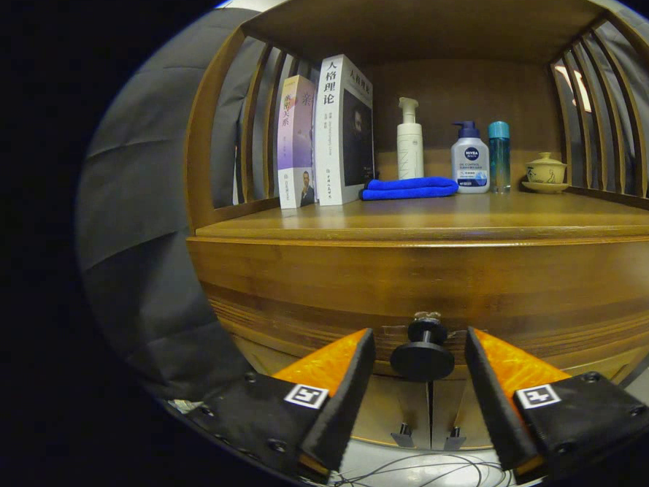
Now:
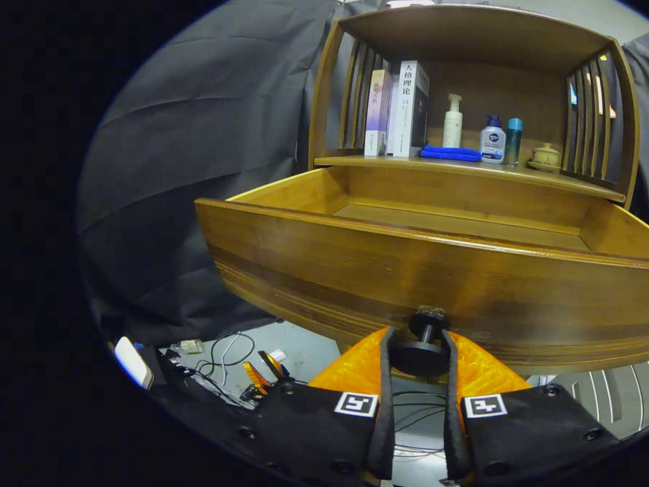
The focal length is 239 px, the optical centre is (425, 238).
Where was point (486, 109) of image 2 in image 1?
[454, 115]
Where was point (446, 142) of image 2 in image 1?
[403, 171]
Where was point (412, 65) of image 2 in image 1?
[337, 61]
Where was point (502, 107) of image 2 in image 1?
[475, 111]
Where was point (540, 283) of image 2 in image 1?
moved
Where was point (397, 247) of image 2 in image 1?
moved
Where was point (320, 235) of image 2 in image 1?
moved
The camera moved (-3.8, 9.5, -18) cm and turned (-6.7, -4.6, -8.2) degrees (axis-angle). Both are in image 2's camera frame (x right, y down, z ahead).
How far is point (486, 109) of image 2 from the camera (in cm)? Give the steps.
Same point in image 1: (454, 115)
Lens distortion: too large to triangulate
Depth ≈ 55.7 cm
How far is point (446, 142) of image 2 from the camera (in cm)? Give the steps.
Same point in image 1: (403, 171)
Lens distortion: too large to triangulate
Depth ≈ 52.9 cm
